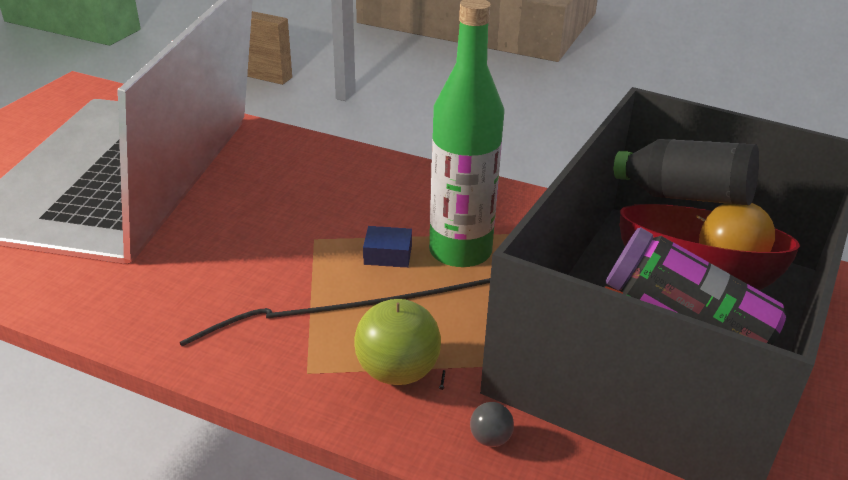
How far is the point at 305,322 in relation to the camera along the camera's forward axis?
0.881 metres

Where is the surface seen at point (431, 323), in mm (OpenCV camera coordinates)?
(7, 79, 787)

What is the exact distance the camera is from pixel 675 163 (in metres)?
0.834

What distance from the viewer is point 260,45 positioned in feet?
9.365

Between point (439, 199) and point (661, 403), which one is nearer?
point (661, 403)

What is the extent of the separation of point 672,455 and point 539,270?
204mm

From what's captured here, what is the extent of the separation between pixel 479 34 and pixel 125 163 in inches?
15.39

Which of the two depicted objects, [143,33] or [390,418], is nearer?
[390,418]

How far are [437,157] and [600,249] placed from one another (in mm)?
242

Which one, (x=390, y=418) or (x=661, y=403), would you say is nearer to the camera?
(x=661, y=403)

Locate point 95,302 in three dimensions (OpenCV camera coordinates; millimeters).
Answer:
(-358, 68, 900)

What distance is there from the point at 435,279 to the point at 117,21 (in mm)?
2653

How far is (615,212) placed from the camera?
1.057 m

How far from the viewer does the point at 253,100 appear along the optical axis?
9.225ft

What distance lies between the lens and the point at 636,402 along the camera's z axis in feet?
2.324

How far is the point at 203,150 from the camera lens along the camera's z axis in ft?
3.581

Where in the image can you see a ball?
(492, 424)

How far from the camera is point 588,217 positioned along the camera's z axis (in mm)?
953
